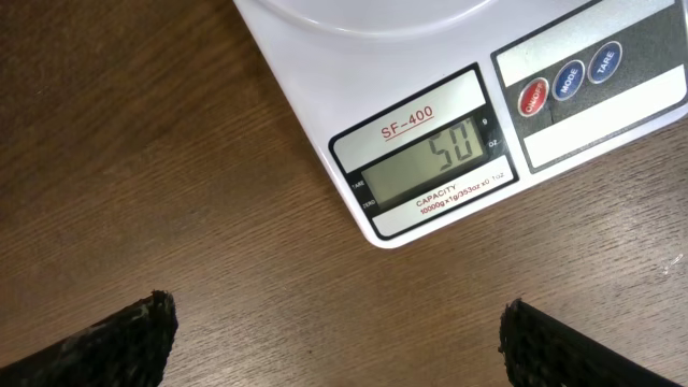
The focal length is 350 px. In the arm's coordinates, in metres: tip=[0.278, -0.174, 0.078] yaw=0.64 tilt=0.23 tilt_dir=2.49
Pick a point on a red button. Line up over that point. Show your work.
Red button: pixel (535, 90)
Where the gripper would land: (354, 219)
Offset right in the image ≈ 0.074 m
Offset up in the image ≈ 0.064 m
Image right, in the arm's axes = (cos(yaw), sin(yaw)) = (cos(0.64), sin(0.64)) = (0.802, 0.597)
Image up, in the arm's axes = (-sin(yaw), cos(yaw)) = (-0.597, 0.802)
Move = offset right × image right + offset up × image up = 0.074 × (0.802, 0.597) + 0.064 × (-0.597, 0.802) = (0.021, 0.096) m
Target = tip + move = (0.278, -0.174) + (0.021, 0.096) = (0.299, -0.078) m
Distance to move = √(0.021² + 0.096²) = 0.098 m
Lined up already (within 0.02 m)? 0.098 ≥ 0.02, so no
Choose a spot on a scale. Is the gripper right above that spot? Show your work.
Scale: pixel (459, 97)
Where the gripper would land: (354, 219)
Offset right in the image ≈ 0.043 m
Offset up in the image ≈ 0.061 m
Image right, in the arm's axes = (cos(yaw), sin(yaw)) = (cos(0.64), sin(0.64)) = (0.802, 0.597)
Image up, in the arm's axes = (-sin(yaw), cos(yaw)) = (-0.597, 0.802)
Move = offset right × image right + offset up × image up = 0.043 × (0.802, 0.597) + 0.061 × (-0.597, 0.802) = (-0.002, 0.075) m
Target = tip + move = (0.278, -0.174) + (-0.002, 0.075) = (0.276, -0.099) m
Distance to move = √((-0.002)² + 0.075²) = 0.075 m
Lined up (within 0.02 m)? 0.075 ≥ 0.02, so no
